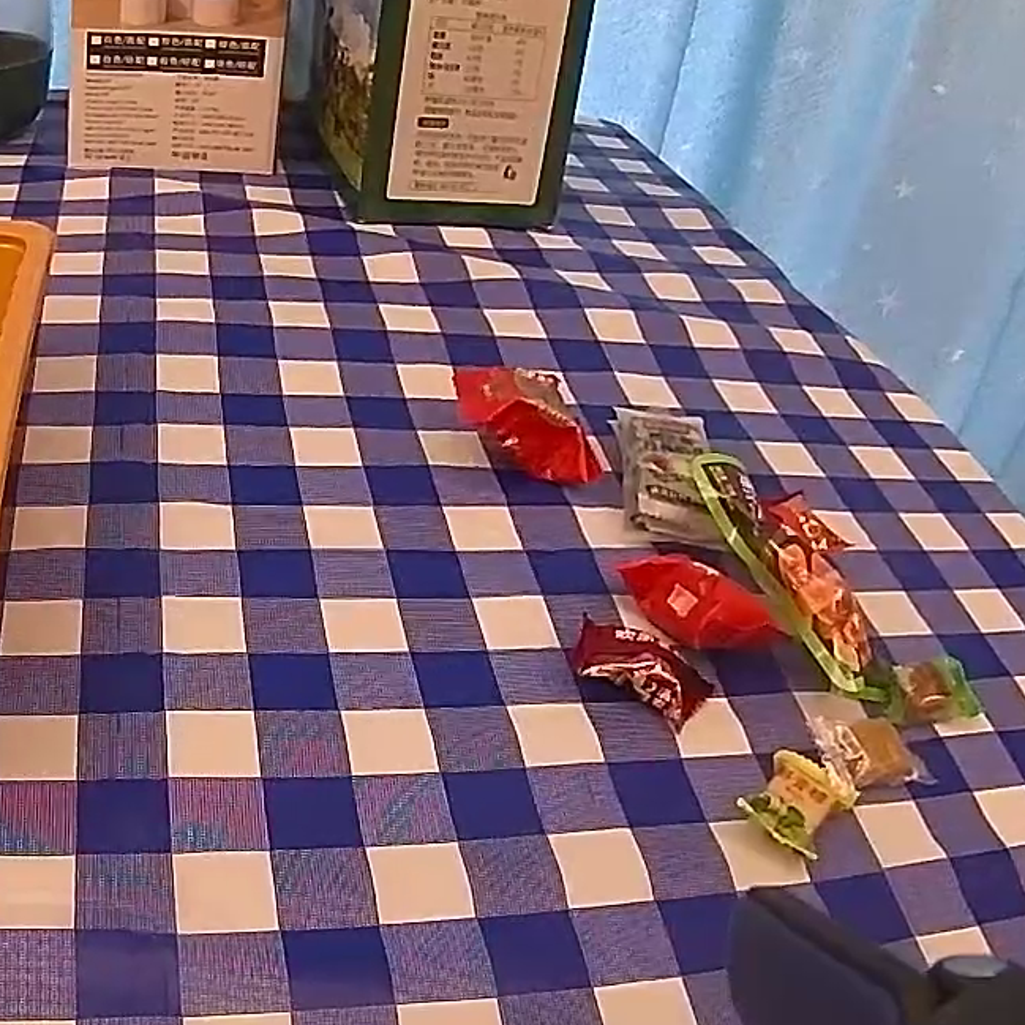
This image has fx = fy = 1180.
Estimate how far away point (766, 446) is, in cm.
54.4
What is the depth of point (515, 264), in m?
0.655
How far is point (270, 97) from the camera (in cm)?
68.6
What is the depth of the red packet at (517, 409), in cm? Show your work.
Actual size: about 5.7 cm
Opposite edges: (493, 368), (561, 484)
Apparent size = sqrt((561 - 493)^2 + (484 - 368)^2) = 134 px
Depth = focal length * actual size / apparent size = 1180 * 5.7 / 134 = 50.2 cm
